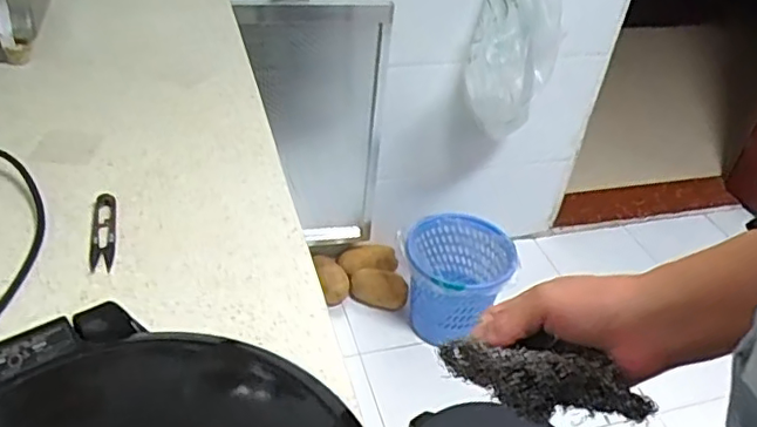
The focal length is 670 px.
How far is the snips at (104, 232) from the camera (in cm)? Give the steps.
Opposite edges: (110, 194), (107, 271)
Real size ≈ 7.4 cm
Size in the image = √((110 - 107)² + (271 - 194)²) = 77 px
Depth = focal length × real size / size in the image = 670 × 7.4 / 77 = 64.4 cm
